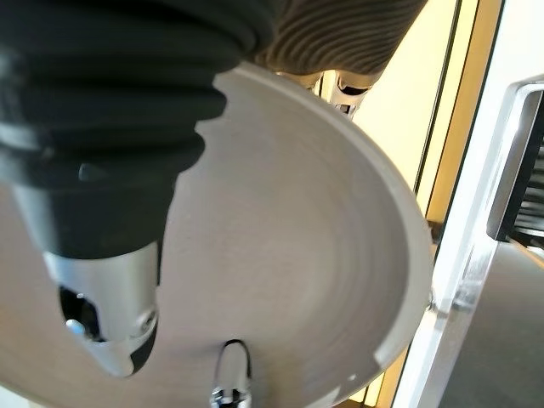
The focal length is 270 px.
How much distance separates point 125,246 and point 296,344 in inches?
5.32

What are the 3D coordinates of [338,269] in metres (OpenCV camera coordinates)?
(0.043, 0.029, 0.145)

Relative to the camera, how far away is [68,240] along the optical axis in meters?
0.058

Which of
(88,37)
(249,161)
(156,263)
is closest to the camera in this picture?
(88,37)

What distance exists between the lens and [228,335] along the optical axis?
180 millimetres

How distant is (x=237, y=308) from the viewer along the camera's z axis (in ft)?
0.572

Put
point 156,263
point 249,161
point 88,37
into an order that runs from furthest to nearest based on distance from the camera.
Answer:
point 249,161 → point 156,263 → point 88,37

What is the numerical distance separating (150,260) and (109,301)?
0.014 meters

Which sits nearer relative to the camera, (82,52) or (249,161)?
(82,52)

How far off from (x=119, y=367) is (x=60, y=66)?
0.078 m

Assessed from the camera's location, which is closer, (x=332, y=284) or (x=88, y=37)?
(x=88, y=37)

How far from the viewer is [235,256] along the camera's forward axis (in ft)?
0.533

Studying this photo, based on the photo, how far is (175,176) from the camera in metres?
0.064

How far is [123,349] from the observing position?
0.076 metres

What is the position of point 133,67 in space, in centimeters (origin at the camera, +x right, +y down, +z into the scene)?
(-2.2, -2.7, 4.8)

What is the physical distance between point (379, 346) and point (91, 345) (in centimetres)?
13.0

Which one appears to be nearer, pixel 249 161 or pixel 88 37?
pixel 88 37

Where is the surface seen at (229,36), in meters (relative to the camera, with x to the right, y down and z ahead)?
(-0.006, -0.037, 0.055)

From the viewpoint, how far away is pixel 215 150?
0.129 metres

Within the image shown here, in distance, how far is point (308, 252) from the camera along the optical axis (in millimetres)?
150

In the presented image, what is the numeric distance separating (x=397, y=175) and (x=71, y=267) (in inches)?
4.16

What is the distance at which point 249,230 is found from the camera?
0.154m

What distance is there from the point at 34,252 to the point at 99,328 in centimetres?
12.3
